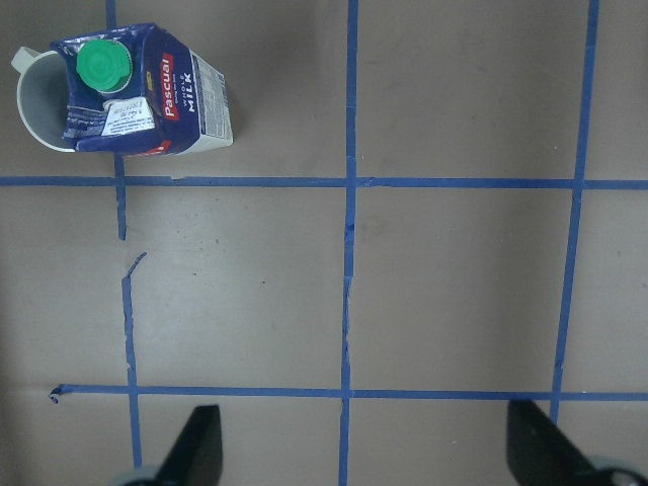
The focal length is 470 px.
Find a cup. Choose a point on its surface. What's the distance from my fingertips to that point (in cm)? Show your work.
Where the fingertips would meet: pixel (361, 415), depth ≈ 16.0 cm
Cup: pixel (42, 93), depth ≈ 41.1 cm
Forward = object depth − fingertip depth = 41.1 − 16.0 = 25.1 cm
Right of the fingertips ≈ -26.5 cm
Down from the fingertips ≈ -18.9 cm
Distance = √(forward² + right² + down²) = √(25.1² + (-26.5)² + (-18.9)²) = 41.1 cm
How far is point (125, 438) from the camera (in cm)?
55.0
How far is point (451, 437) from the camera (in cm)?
54.4
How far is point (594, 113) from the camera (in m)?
0.477
